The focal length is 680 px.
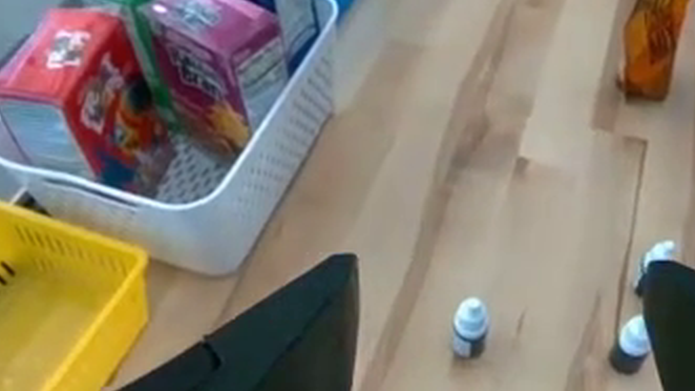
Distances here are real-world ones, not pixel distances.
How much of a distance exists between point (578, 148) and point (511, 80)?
0.08 metres

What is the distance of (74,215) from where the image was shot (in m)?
0.41

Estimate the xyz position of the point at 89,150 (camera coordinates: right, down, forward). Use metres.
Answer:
(-0.138, -0.025, 0.391)

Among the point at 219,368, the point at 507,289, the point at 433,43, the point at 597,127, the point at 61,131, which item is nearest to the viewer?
the point at 219,368

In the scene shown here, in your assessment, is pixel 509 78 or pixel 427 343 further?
pixel 509 78

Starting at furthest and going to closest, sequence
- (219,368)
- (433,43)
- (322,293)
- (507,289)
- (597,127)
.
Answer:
(433,43)
(597,127)
(507,289)
(322,293)
(219,368)

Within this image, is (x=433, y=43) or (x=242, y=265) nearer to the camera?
(x=242, y=265)

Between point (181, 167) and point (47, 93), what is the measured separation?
5.17 inches

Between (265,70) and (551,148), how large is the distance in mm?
210

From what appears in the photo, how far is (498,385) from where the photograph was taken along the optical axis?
37.5 centimetres

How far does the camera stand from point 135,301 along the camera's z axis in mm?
388

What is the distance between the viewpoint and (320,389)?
86mm

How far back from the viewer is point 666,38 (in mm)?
464

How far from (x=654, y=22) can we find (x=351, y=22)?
248 millimetres

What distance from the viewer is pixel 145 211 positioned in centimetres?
37.2

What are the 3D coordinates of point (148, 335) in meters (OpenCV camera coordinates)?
(-0.113, 0.080, 0.416)

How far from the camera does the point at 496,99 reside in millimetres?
508

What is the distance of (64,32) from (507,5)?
0.35m

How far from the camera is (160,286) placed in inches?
17.09

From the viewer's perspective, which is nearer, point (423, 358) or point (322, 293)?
point (322, 293)

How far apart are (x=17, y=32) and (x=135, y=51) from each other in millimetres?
1772

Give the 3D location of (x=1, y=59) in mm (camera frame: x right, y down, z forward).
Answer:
(-907, -361, 1921)

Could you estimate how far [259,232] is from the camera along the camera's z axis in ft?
1.46
